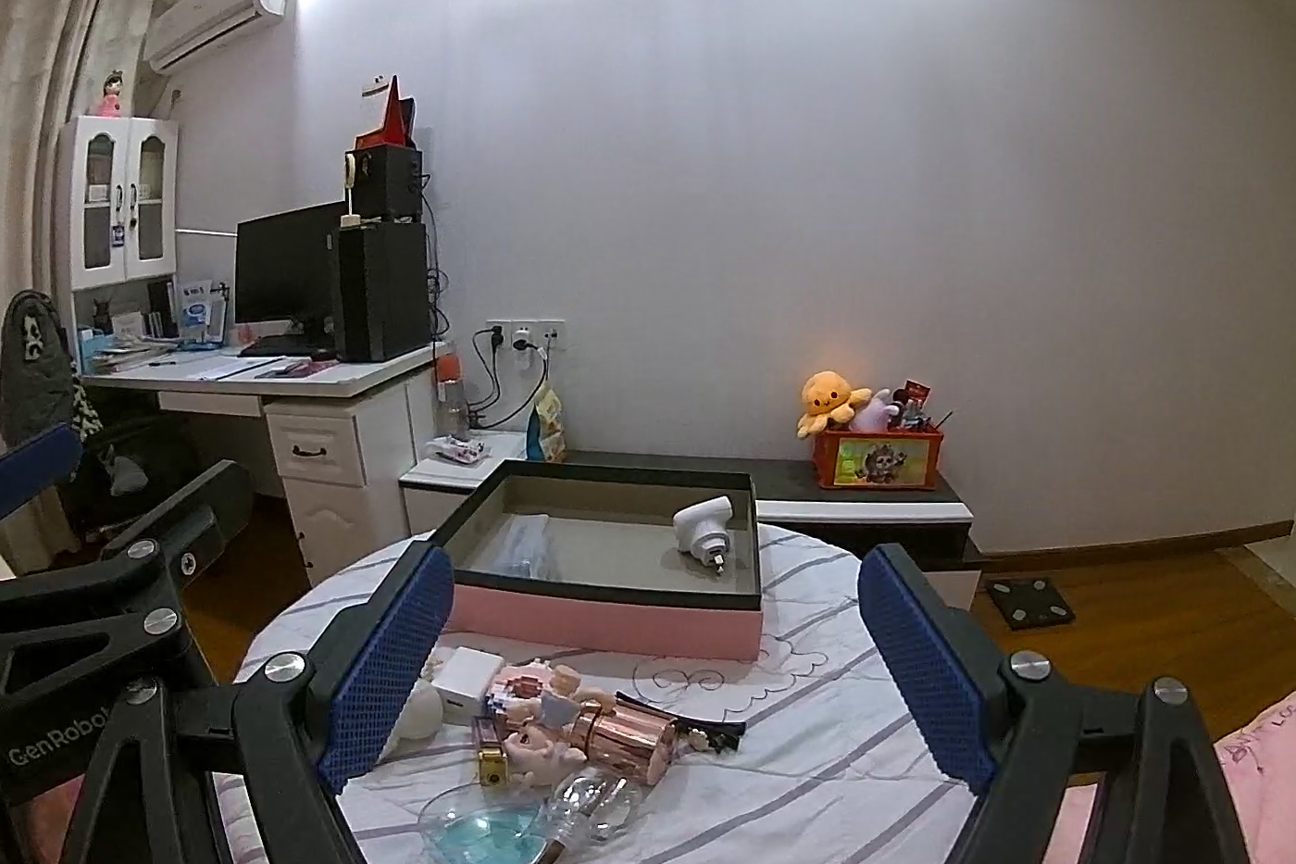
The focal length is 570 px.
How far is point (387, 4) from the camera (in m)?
1.42
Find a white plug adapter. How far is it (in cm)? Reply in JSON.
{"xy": [705, 522], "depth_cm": 51.0}
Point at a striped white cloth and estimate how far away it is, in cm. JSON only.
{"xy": [803, 810], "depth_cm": 24.6}
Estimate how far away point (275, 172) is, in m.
1.61
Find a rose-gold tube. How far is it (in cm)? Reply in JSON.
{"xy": [629, 735], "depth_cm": 27.5}
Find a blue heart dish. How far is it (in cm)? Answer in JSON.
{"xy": [482, 838], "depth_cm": 22.6}
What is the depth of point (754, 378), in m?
1.56
